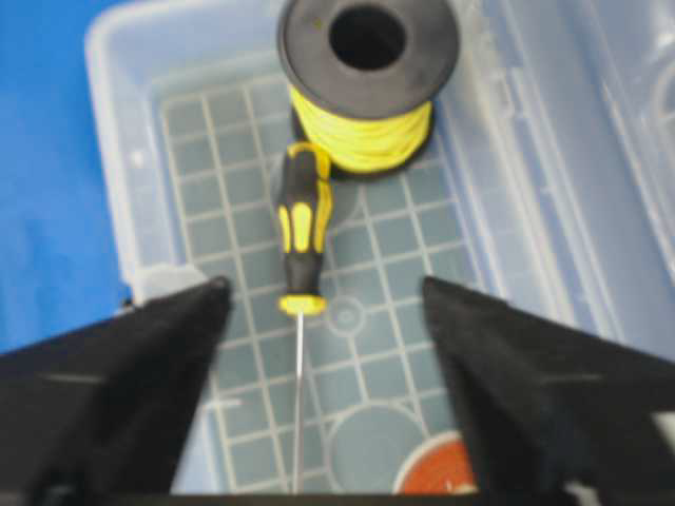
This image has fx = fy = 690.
The point at column 233, row 76 vs the orange-red tape roll, which is nearer the lens?
the orange-red tape roll
Is distance camera to the screwdriver seen at column 303, row 247 smaller than 23 cm?
no
